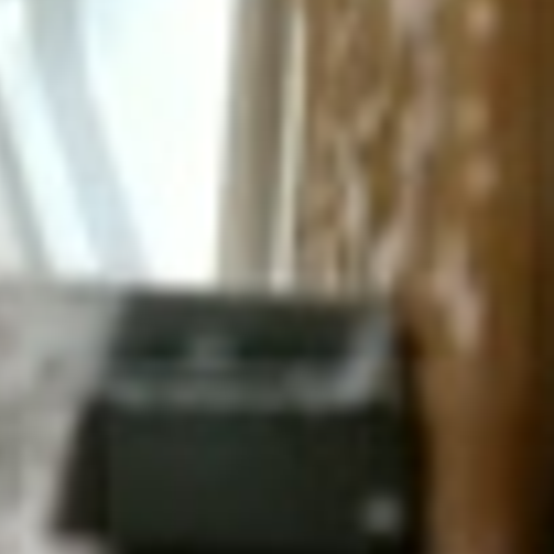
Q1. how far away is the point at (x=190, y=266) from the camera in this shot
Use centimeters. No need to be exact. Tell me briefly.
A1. The depth of the point at (x=190, y=266) is 11cm.

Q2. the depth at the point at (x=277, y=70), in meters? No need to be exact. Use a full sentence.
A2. Along the camera's viewing axis, the point at (x=277, y=70) is 0.11m out.

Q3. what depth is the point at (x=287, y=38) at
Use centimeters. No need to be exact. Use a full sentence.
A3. From the viewpoint of this photo, the point at (x=287, y=38) is 11cm away.

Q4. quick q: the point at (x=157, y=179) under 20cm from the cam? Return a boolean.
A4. True

